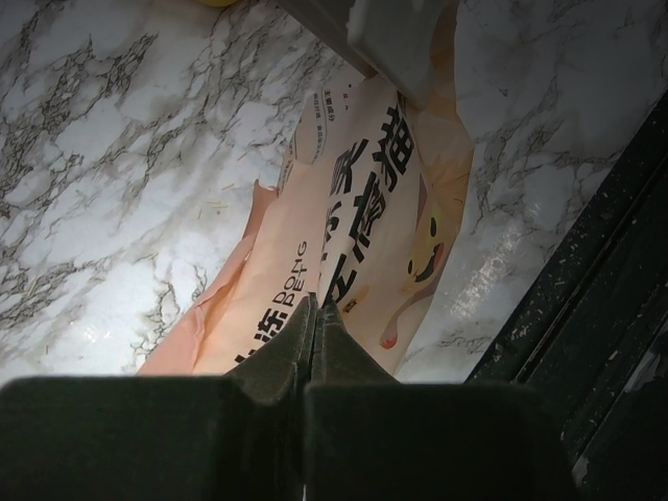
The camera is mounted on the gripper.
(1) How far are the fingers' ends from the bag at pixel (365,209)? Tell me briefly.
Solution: Around 40 mm, I'd say.
